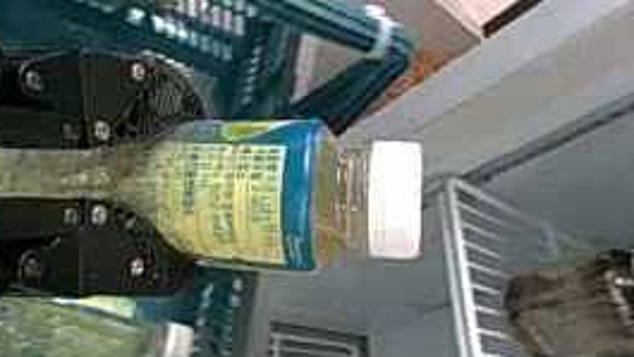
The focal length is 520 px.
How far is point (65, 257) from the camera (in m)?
0.146
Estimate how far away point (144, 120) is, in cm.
17.4
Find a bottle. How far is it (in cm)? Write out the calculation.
Position in the image: (259, 200)
Opposite edges: (175, 128), (175, 245)
Apparent size = 245 − 128 = 117 px
Physical size ≈ 4.2 cm
Depth = focal length × physical size / apparent size = 520 × 4.2 / 117 = 18.7 cm
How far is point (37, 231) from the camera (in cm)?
13.5
